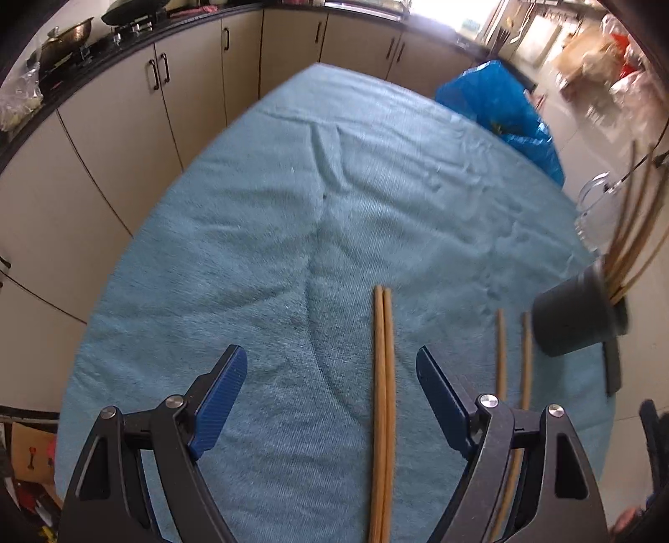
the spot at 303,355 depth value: 0.159 metres.
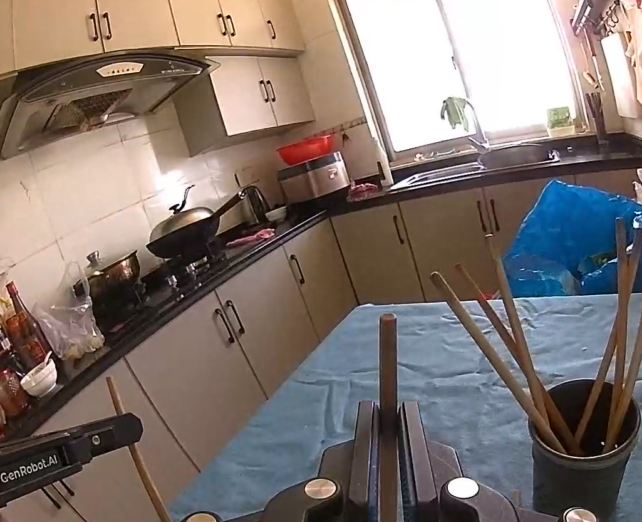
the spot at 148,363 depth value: 0.991 metres.
